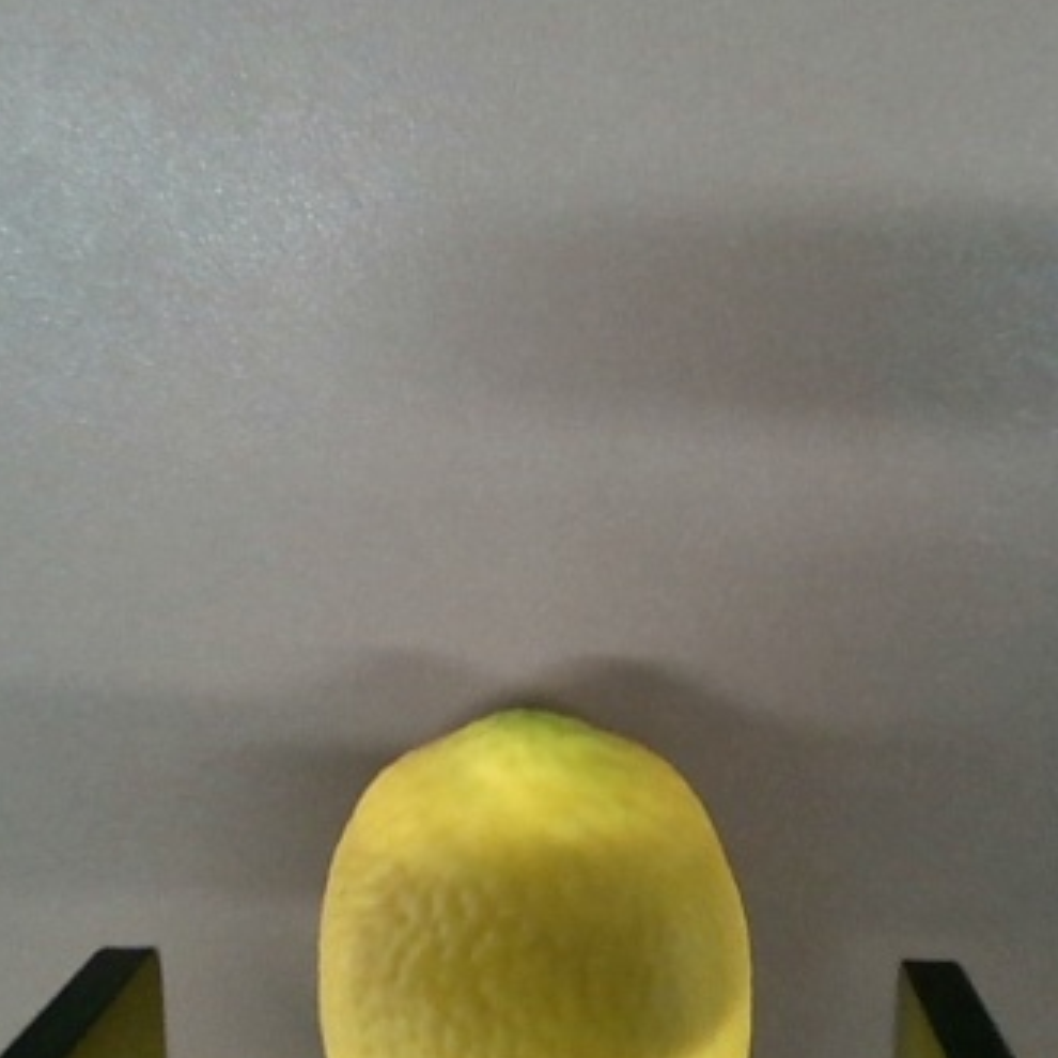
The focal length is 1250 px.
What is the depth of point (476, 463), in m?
0.199
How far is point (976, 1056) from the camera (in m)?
0.126
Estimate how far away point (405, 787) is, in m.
0.176
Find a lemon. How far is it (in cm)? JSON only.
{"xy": [537, 989], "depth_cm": 15.7}
